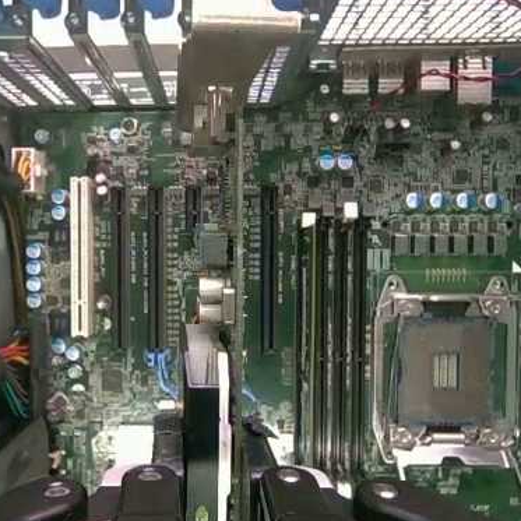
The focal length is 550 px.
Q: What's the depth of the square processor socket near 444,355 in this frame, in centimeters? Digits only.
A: 29.6
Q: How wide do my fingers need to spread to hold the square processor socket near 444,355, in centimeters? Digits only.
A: 4.9
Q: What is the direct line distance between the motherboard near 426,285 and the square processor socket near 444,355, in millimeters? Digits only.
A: 39
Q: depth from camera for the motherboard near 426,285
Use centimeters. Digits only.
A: 29.7
